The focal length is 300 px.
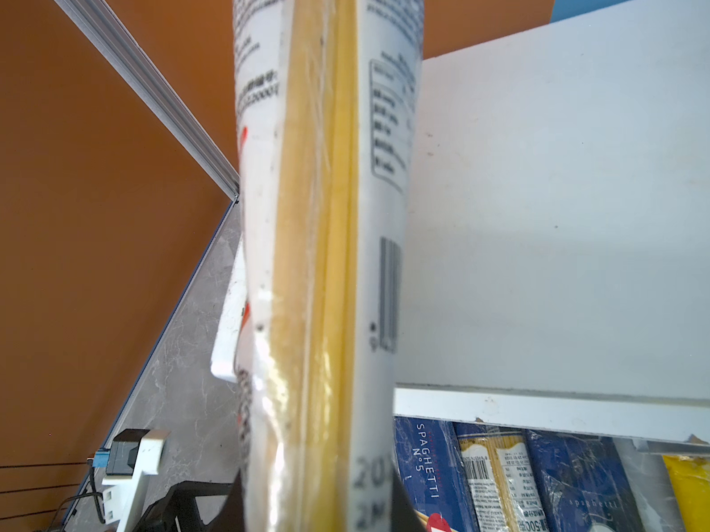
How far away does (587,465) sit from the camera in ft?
1.127

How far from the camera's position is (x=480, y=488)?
1.155 feet

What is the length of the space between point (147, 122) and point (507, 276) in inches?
26.50

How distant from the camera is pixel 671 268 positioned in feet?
0.393

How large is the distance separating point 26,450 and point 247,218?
0.717m

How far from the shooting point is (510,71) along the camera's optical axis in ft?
0.599

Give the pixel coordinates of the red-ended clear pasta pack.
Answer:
(313, 231)

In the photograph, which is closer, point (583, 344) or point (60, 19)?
point (583, 344)

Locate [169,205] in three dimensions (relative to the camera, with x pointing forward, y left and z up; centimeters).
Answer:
(60.6, 40.2, 12.2)

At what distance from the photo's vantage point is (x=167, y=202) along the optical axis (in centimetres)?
60.0

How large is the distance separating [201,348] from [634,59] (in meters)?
0.630

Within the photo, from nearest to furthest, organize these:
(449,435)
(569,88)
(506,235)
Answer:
(506,235) < (569,88) < (449,435)

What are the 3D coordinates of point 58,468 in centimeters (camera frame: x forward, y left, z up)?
(49.6, 53.6, -34.2)

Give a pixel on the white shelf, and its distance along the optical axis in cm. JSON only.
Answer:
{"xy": [555, 231], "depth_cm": 13.6}

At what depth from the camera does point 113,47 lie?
453 mm

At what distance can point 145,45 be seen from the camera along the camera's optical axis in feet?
1.529

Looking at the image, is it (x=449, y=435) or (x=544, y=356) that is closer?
(x=544, y=356)

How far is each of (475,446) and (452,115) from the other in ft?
1.130

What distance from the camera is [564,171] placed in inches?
5.78
